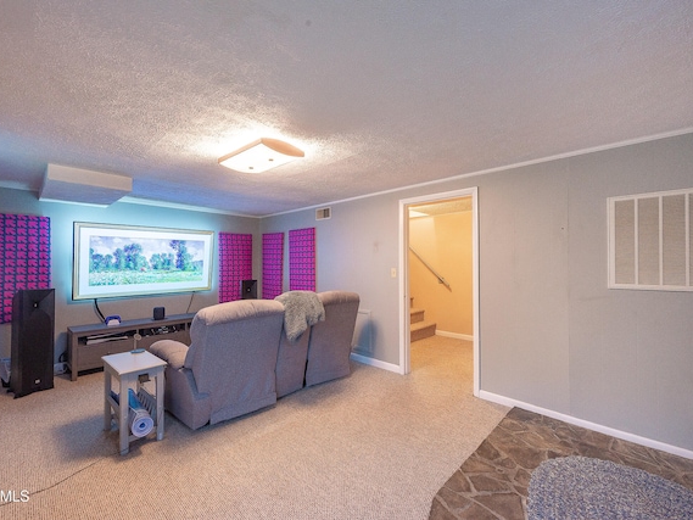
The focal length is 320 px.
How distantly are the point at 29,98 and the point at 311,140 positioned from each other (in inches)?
59.7

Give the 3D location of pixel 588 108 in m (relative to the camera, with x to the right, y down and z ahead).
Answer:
(1.40, -0.87, 1.79)

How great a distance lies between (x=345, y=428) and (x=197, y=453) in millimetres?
1056

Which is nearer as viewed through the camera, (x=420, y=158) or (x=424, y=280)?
(x=420, y=158)

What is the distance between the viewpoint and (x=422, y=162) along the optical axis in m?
2.80

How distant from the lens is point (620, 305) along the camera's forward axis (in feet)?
7.63

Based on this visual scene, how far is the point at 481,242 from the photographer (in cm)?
307

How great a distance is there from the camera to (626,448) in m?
2.18

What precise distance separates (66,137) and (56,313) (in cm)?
272

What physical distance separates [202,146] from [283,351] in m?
1.84

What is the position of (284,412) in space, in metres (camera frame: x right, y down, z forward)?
(-0.54, 1.33, 2.79)

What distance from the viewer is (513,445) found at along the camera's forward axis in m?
2.27

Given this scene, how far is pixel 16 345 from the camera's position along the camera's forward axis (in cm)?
320

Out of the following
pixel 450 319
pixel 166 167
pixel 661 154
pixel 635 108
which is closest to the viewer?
pixel 635 108

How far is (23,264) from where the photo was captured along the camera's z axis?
12.0 feet

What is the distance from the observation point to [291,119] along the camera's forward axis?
1.95 metres

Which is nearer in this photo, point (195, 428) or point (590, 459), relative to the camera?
point (590, 459)

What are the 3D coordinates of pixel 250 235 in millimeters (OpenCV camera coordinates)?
(-1732, -445, 5798)

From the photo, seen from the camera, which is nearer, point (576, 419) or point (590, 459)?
point (590, 459)

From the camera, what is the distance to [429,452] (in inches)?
86.4

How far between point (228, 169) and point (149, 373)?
1820 mm

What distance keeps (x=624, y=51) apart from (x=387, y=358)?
3412 millimetres

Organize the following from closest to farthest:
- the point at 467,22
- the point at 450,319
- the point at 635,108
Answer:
1. the point at 467,22
2. the point at 635,108
3. the point at 450,319
